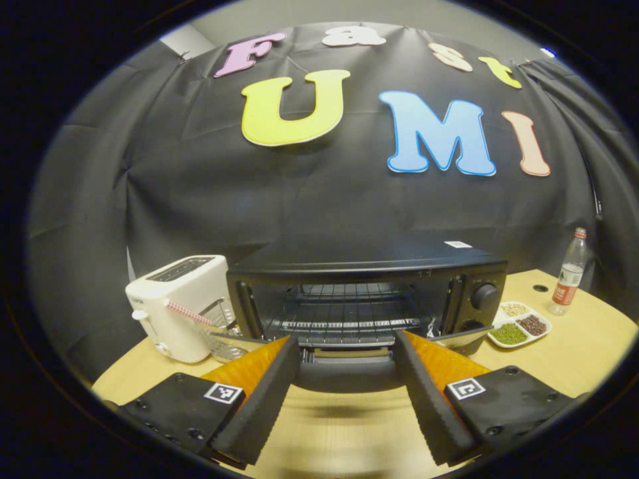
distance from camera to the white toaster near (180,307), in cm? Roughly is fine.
26
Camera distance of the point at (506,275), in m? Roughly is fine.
0.19
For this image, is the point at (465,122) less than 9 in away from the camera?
no
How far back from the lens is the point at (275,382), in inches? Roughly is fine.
3
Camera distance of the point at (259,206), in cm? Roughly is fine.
55
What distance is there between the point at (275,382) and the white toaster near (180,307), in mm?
259
